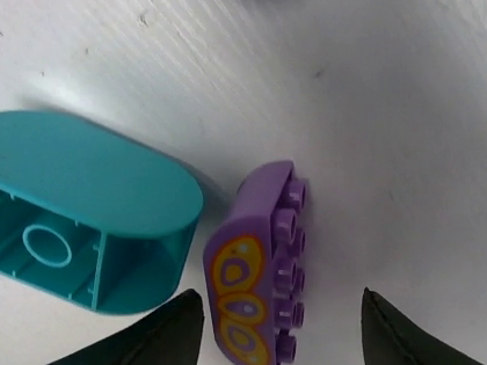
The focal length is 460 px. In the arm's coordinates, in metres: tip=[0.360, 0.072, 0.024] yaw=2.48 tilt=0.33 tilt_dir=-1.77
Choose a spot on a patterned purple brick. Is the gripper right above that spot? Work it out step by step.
Patterned purple brick: at (260, 272)
Spot straight below the gripper: (281, 299)
Error right in the picture ≈ -0.002 m
Error up in the picture ≈ 0.025 m
Picture right, in the arm's axes = (cos(yaw), sin(yaw)) = (cos(2.48), sin(2.48)) = (-0.789, 0.614)
Picture up, in the arm's axes = (-sin(yaw), cos(yaw)) = (-0.614, -0.789)
Move = error right · picture right + error up · picture up = -0.002 · (-0.789, 0.614) + 0.025 · (-0.614, -0.789) = (-0.014, -0.021) m
Goal = tip + move = (0.360, 0.072) + (-0.014, -0.021) = (0.346, 0.051) m
Length of the move = √((-0.014)² + (-0.021)²) = 0.025 m
Lined up (within 0.02 m)? 0.025 ≥ 0.02, so no
